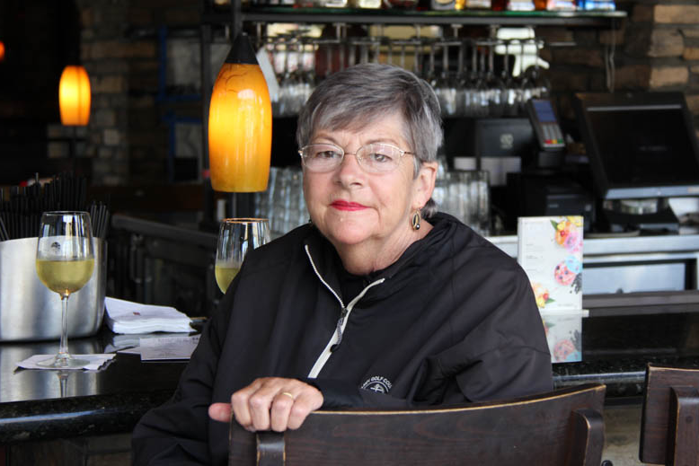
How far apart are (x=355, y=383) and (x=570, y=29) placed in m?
3.50

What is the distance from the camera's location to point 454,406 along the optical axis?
103cm

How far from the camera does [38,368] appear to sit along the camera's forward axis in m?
1.76

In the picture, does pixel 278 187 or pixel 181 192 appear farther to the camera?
pixel 181 192

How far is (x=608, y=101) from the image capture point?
3.86 metres

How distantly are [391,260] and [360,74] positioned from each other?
305 millimetres

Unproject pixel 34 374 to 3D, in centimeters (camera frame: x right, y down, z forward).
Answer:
(-54, 24, 172)

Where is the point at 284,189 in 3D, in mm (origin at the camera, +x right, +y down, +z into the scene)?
(-233, -154, 3572)

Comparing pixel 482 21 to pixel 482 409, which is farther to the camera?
pixel 482 21

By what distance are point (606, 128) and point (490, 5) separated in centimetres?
72

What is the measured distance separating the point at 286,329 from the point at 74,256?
44 cm

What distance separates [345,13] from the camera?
3.84m

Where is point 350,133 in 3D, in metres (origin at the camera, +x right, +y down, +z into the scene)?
(0.00, -0.16, 1.56)

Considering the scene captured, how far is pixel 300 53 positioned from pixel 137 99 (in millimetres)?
4220

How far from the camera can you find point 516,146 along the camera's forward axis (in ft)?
13.3

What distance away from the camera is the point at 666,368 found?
53.2 inches

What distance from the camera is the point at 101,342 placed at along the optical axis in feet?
6.56

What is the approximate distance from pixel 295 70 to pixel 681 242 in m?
1.60

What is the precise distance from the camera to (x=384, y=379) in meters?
1.46

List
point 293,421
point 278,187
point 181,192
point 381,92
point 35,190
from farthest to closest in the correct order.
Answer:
point 181,192
point 278,187
point 35,190
point 381,92
point 293,421

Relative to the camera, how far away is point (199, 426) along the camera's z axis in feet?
5.00

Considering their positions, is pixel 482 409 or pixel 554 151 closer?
pixel 482 409

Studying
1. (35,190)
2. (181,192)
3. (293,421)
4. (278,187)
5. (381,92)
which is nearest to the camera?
(293,421)
